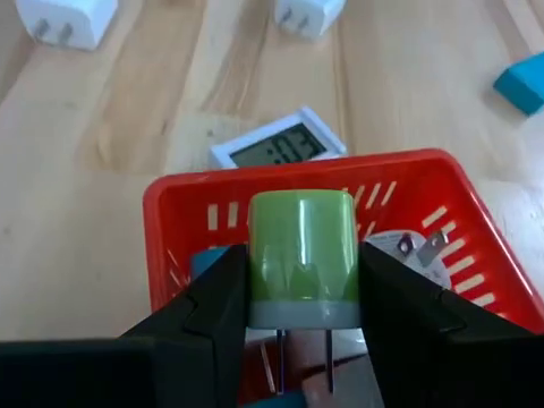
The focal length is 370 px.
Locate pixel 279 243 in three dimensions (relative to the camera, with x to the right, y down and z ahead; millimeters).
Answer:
(2, 10, 92)

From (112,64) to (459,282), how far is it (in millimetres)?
212

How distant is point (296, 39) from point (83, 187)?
0.174m

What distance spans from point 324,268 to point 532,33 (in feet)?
1.172

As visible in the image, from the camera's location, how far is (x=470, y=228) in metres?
0.124

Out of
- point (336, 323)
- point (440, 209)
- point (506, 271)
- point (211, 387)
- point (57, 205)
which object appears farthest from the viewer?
point (57, 205)

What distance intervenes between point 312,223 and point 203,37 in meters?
0.196

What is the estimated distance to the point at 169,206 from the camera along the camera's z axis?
0.117 meters

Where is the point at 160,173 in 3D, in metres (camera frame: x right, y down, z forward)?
(-0.055, -0.015, 0.182)

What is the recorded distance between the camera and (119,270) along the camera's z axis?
0.508 ft

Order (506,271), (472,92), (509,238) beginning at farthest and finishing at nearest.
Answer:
(472,92), (509,238), (506,271)

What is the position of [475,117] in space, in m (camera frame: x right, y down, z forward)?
(0.137, -0.058, 0.246)

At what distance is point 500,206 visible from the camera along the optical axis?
209 millimetres

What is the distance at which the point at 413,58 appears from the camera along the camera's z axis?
0.269 metres

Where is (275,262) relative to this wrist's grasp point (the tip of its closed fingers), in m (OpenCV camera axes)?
(-0.010, -0.003, -0.018)

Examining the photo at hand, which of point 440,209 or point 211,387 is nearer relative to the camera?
point 211,387

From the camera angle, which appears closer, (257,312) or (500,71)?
(257,312)

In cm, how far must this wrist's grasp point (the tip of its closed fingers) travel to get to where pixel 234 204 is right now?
3.4

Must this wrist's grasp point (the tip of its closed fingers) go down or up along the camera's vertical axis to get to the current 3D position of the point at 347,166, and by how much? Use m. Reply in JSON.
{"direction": "up", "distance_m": 0.030}

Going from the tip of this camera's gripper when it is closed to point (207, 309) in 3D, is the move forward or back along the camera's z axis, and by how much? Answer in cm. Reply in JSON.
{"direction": "back", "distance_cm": 4.1}

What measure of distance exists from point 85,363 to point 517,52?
37.0 centimetres

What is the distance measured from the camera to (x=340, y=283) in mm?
90

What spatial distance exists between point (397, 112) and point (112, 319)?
0.648 ft

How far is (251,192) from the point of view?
0.400ft

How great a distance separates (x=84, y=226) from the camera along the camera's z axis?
162mm

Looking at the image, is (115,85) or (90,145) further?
(115,85)

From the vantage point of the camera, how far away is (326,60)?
251 millimetres
